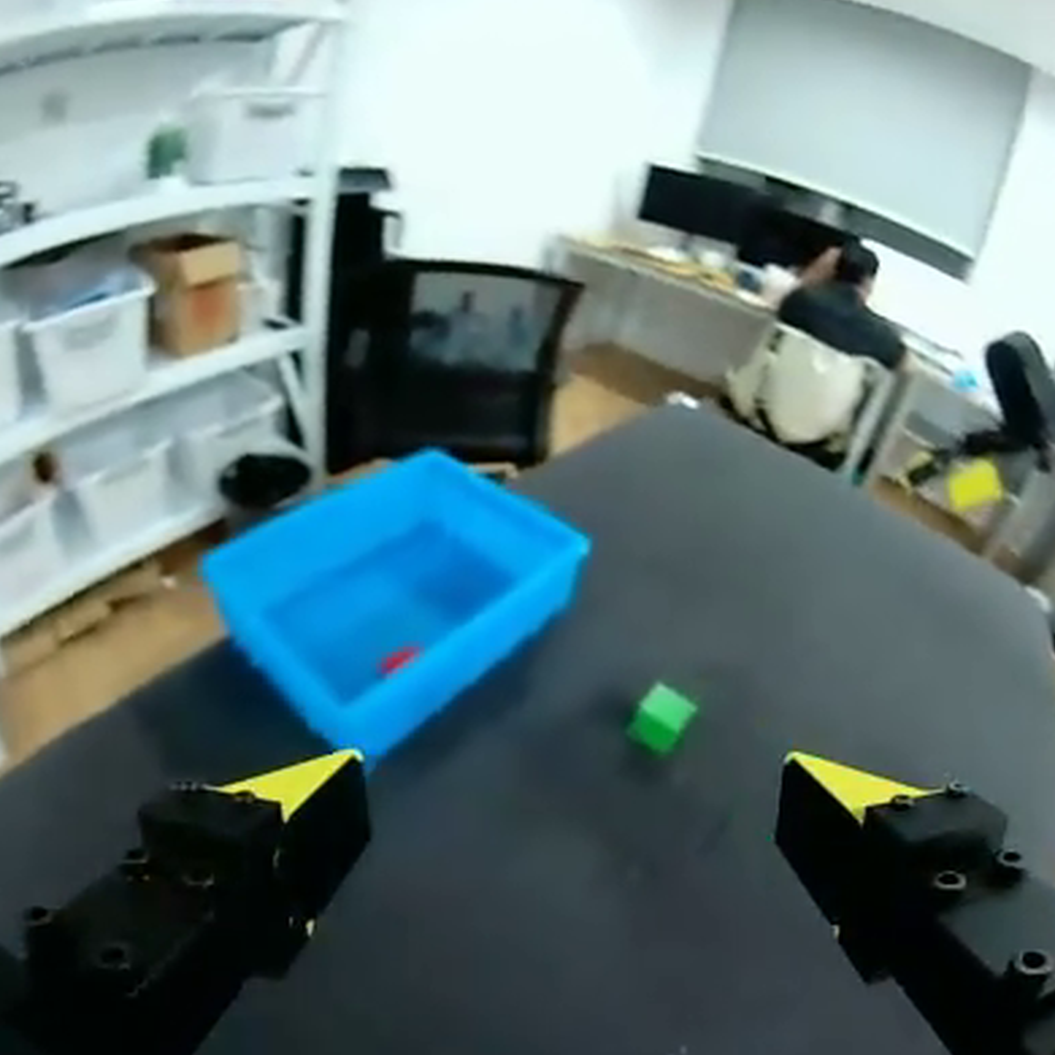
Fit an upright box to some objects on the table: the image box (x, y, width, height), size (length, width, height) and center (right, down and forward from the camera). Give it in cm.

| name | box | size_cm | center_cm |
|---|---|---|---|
| green cube | [628, 684, 70, 71] | [3.4, 3.0, 2.9] | [8.8, 13.1, 35.8] |
| blue plastic bin | [203, 452, 387, 308] | [23.7, 18.4, 7.0] | [-9.5, 4.4, 39.5] |

